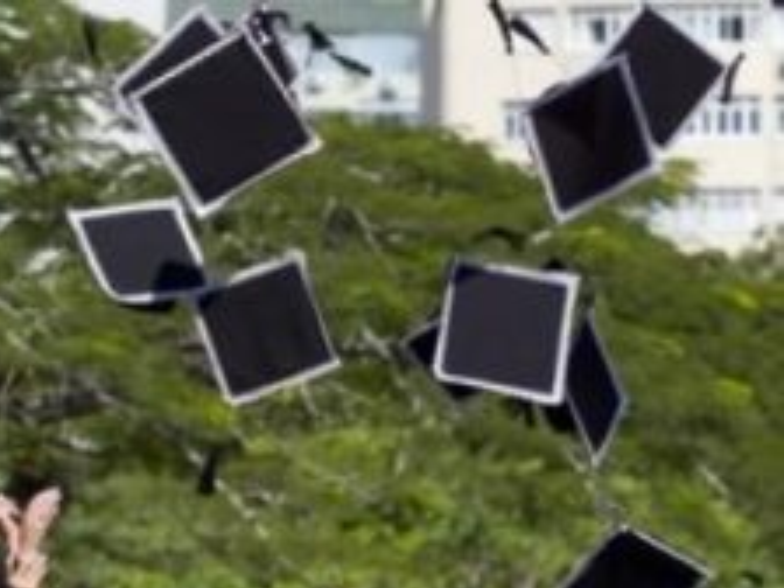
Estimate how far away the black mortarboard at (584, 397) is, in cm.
1347.7
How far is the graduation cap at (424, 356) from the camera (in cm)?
1383.6
